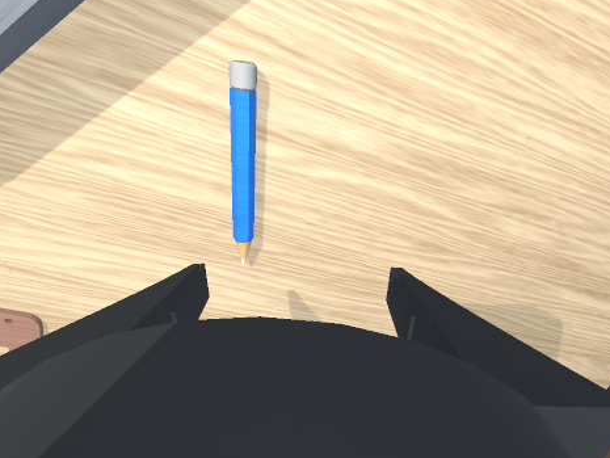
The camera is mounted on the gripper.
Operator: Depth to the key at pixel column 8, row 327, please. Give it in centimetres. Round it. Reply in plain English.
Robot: Around 17 cm.
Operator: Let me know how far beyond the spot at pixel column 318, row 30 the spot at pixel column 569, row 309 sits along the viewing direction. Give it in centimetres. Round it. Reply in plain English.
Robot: 9 cm, approximately.
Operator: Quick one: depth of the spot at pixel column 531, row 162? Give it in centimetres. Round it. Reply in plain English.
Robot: Its depth is about 16 cm.
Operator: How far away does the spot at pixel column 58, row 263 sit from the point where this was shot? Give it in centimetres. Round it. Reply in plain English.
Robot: Roughly 16 cm.
